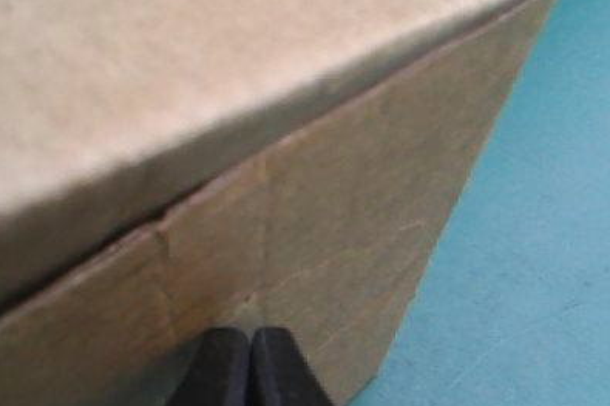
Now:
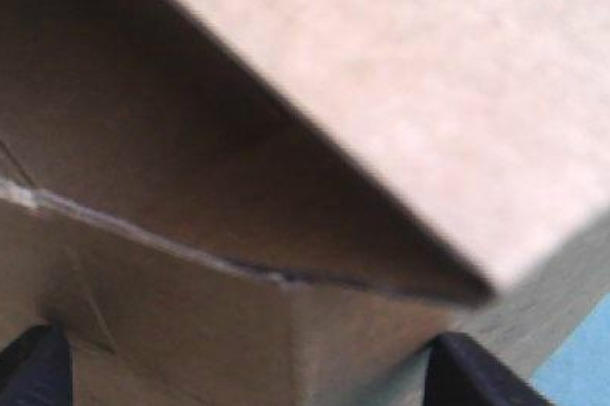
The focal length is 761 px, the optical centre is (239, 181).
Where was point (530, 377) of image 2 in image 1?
[372, 378]
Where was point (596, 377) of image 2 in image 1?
[437, 377]
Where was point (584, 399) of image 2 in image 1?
[424, 399]
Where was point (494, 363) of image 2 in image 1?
on the gripper
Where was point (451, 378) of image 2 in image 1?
on the gripper
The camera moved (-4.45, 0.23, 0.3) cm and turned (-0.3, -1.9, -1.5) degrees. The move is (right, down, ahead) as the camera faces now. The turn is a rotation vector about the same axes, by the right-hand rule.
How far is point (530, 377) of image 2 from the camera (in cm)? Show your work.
In image 1: (372, 378)
Lens distortion: small
Without the rotation = (372, 378) rotated by (0.3, 1.9, 1.5) degrees = (393, 379)
Disparity in x = 393 - 530 = -137 px
Pixels from centre = 393 - 239 = 154 px
Depth = (focal length * move right - pixels from centre * move ahead) / disparity = (761 * (-4.45) - 154 * 0.3) / (-137) = (-3386.45 - 46.2) / (-137) = -3432.65 / (-137) = 25.1 cm
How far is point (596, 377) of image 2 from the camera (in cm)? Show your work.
In image 1: (437, 377)
Lens distortion: small
Without the rotation = (437, 377) rotated by (0.3, 1.9, 1.5) degrees = (459, 380)
Disparity in x = 459 - 596 = -137 px
Pixels from centre = 459 - 239 = 220 px
Depth = (focal length * move right - pixels from centre * move ahead) / disparity = (761 * (-4.45) - 220 * 0.3) / (-137) = (-3386.45 - 66) / (-137) = -3452.45 / (-137) = 25.2 cm
